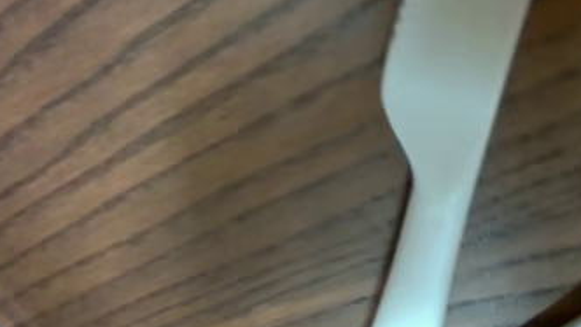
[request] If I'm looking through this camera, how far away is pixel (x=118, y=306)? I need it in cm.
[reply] 15.6 cm.
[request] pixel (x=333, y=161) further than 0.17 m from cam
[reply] Nope.
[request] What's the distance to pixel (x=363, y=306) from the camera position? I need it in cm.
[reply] 13.8 cm.
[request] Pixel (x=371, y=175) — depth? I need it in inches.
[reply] 4.9 in.
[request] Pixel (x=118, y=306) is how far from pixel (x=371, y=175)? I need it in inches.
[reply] 3.2 in.
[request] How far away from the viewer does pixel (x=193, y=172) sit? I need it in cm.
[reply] 13.5 cm.
